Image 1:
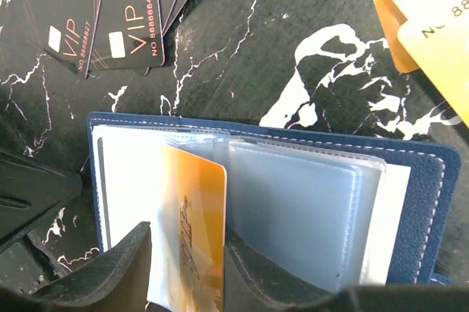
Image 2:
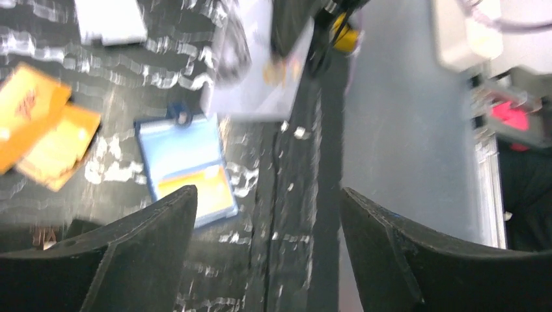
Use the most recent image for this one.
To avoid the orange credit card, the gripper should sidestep right.
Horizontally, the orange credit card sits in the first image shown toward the right.
